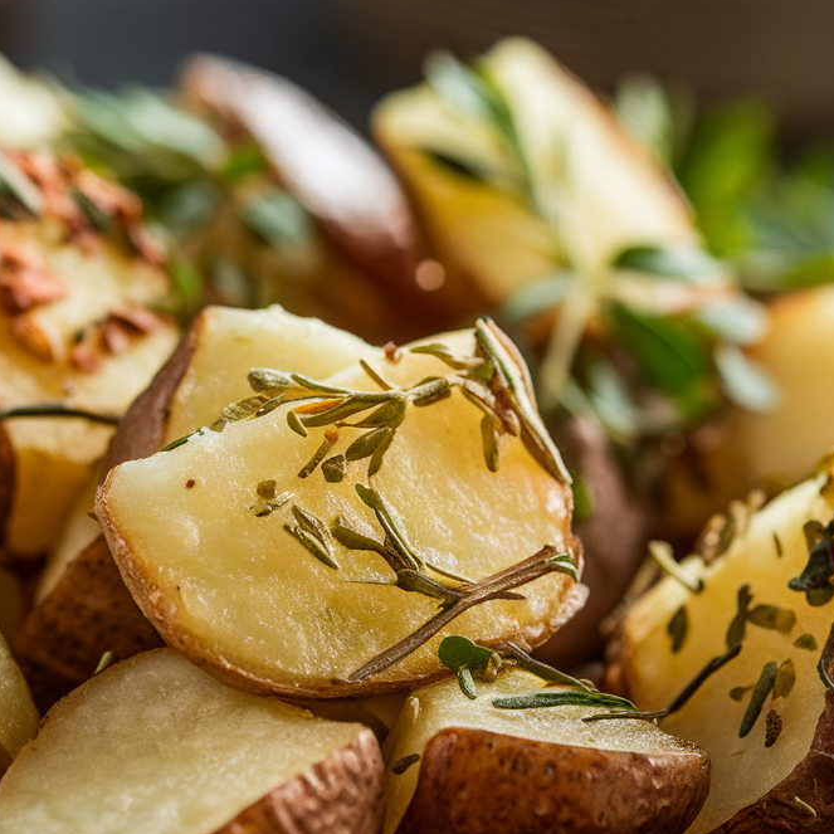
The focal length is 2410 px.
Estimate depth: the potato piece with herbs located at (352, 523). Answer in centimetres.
22.6 centimetres.
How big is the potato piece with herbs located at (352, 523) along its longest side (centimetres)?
4.3 centimetres.
